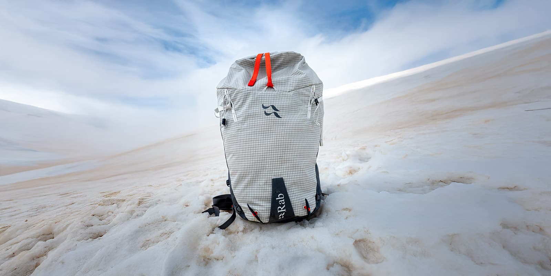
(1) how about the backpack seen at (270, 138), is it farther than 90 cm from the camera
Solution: Nope
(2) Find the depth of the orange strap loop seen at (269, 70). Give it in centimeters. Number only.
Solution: 78.1
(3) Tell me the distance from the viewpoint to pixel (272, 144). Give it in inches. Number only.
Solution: 27.6
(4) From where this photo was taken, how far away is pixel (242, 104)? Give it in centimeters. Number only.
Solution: 74.1
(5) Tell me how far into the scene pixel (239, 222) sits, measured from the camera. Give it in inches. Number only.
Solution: 28.5
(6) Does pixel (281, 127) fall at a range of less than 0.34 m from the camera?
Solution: Nope
